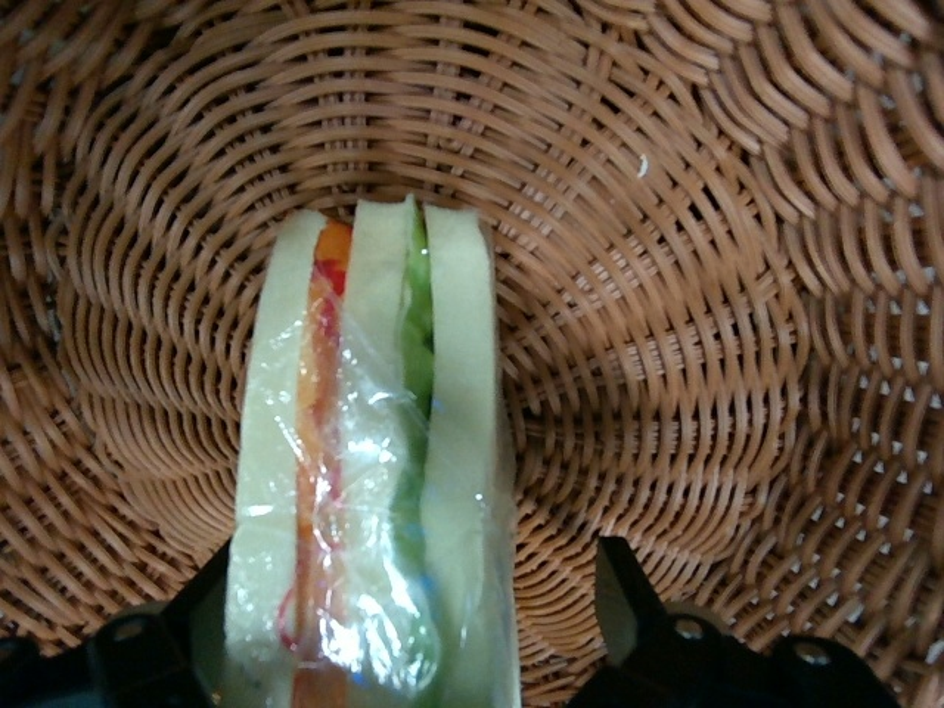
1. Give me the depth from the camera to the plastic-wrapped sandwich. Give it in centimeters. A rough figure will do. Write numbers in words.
ten centimetres
